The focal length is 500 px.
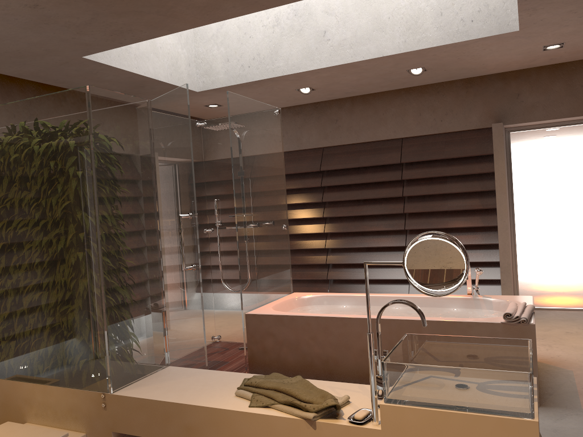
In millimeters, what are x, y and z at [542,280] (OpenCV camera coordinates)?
(2723, 675, 5470)

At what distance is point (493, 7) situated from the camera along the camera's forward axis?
3852mm

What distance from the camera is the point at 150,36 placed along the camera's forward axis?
3406 mm

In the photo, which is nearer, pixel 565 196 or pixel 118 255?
pixel 118 255

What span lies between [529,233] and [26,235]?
5019 millimetres

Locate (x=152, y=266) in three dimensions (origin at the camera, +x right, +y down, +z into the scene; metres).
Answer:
(-0.61, 0.21, 2.21)

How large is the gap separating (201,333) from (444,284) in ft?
8.19

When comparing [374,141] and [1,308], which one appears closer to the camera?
[1,308]

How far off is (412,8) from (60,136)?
3151 millimetres

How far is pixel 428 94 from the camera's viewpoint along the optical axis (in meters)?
5.61

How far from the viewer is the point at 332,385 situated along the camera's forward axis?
1.90m

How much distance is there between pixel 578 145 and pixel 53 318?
17.1ft

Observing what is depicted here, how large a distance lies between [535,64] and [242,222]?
3.22 metres

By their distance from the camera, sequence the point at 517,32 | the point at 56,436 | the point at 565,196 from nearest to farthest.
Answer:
the point at 56,436
the point at 517,32
the point at 565,196

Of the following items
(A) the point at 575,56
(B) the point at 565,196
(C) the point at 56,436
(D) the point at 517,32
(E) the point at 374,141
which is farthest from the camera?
(E) the point at 374,141

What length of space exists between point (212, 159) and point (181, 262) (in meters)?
1.51

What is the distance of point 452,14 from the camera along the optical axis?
3.98 metres

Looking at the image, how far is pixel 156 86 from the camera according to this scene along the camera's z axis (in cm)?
474

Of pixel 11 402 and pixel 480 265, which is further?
pixel 480 265

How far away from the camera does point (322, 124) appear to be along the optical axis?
616 cm

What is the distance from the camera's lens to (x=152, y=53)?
4.45m

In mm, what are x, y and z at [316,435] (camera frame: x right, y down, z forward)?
(78, 687, 1600)

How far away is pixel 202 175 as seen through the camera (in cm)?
499
